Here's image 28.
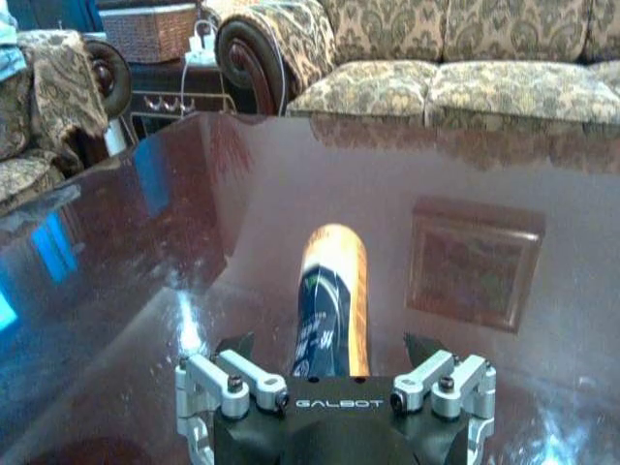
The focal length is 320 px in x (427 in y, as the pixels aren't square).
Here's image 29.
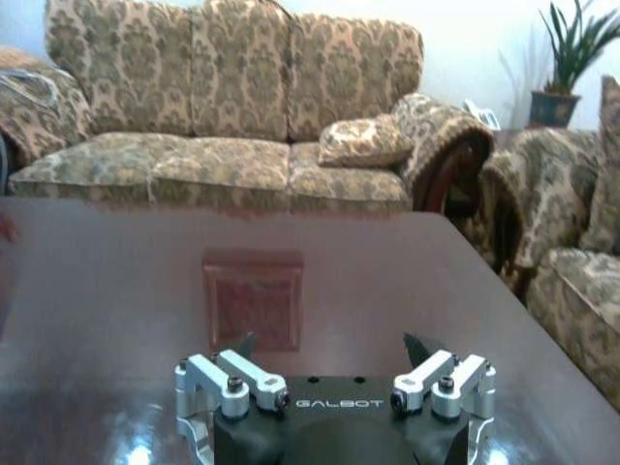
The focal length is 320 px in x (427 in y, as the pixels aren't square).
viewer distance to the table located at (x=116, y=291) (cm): 60.3
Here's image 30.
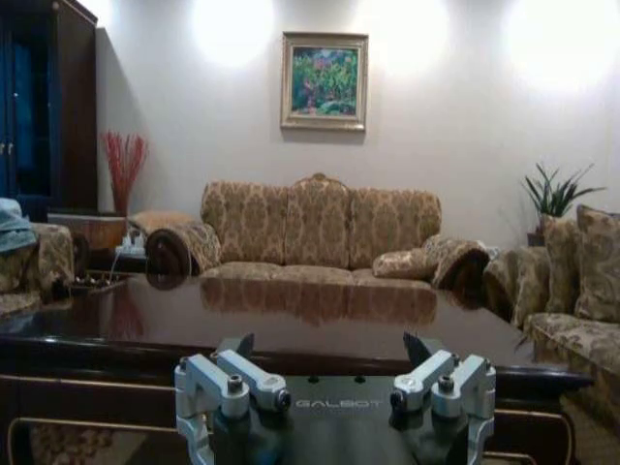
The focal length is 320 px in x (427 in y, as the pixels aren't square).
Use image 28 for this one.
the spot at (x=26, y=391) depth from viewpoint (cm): 30.1
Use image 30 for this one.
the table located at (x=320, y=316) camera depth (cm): 116.6
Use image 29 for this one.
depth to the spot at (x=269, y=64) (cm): 172.2
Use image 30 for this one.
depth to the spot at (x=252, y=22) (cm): 289.9
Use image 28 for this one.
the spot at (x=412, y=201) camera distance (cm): 49.5
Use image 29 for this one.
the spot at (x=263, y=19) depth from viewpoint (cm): 169.0
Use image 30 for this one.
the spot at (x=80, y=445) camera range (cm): 133.6
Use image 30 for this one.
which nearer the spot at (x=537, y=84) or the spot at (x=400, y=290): spot at (x=400, y=290)
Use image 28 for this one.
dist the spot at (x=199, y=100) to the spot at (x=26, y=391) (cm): 142.3
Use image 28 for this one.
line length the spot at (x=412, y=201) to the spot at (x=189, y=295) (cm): 34.0
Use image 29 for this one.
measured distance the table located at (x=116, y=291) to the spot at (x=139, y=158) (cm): 90.8
